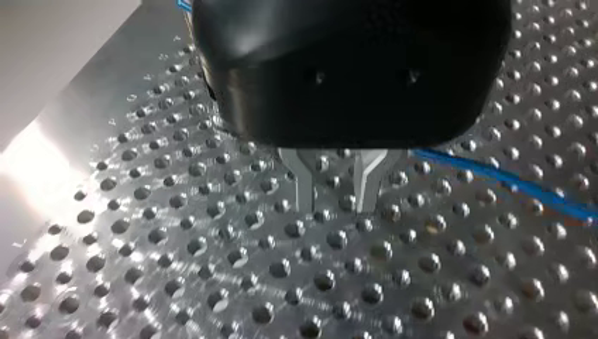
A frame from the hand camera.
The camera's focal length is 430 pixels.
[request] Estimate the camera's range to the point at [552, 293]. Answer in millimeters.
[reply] around 172 mm
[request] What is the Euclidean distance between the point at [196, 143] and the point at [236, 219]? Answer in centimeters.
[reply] around 5.6 cm
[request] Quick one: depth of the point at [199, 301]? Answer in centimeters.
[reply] around 18.0 cm
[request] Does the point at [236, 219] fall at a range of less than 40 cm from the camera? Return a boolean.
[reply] true
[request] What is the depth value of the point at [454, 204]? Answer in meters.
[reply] around 0.199 m
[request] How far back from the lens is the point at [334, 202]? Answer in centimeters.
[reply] around 20.5 cm
